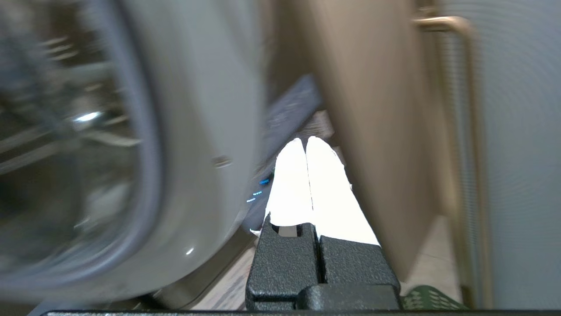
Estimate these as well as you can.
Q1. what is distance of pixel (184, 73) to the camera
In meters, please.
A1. 0.156 meters

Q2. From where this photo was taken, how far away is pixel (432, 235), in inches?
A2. 61.2 inches

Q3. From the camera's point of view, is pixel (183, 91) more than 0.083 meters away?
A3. Yes

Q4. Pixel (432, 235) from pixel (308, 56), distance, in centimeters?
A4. 129.3 centimeters

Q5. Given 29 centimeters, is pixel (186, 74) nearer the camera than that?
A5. Yes

